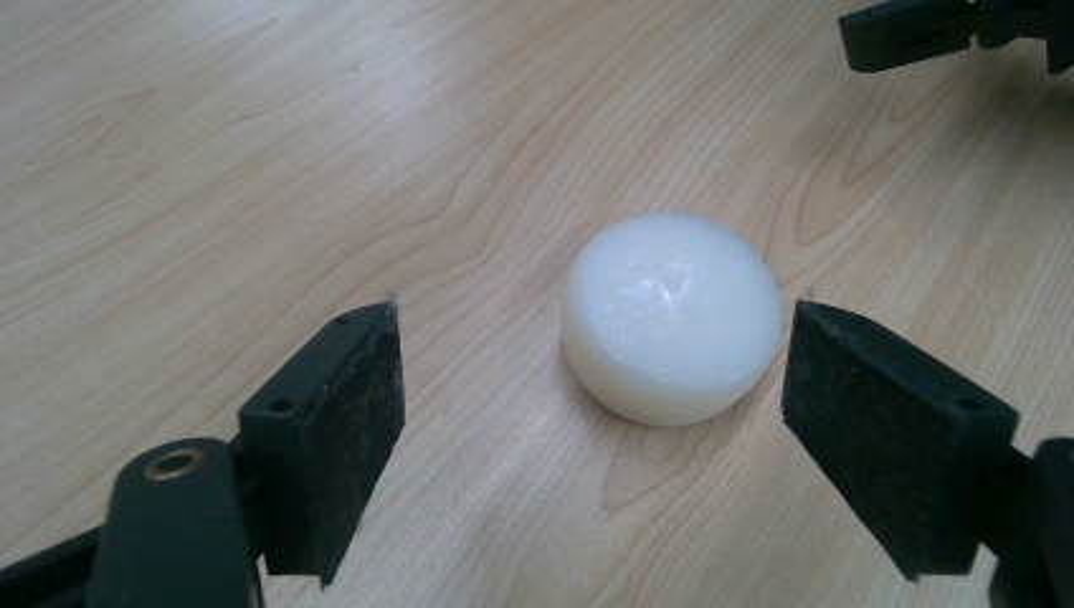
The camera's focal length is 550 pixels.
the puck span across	6.3 cm
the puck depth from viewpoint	15.5 cm
